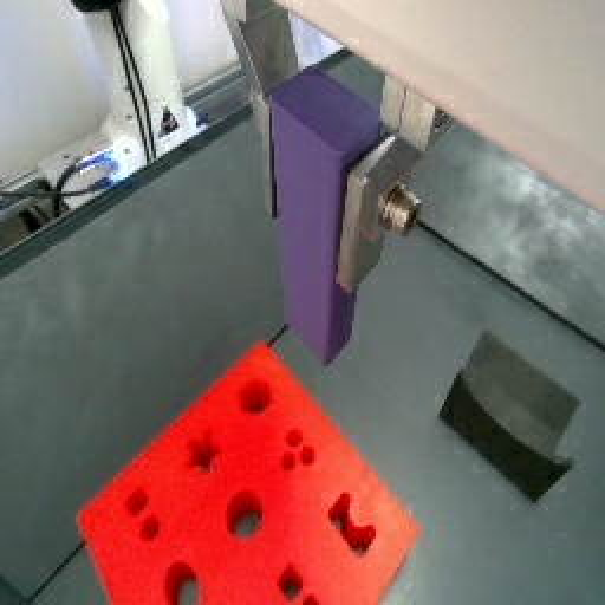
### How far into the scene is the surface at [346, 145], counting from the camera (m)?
0.118 meters

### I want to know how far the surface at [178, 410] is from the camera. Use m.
0.436 meters

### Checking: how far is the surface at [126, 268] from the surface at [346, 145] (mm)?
351 millimeters

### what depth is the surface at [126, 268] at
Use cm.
40.5 centimeters

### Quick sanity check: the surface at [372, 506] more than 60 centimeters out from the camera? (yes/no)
No

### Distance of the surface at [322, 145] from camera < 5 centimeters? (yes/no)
No

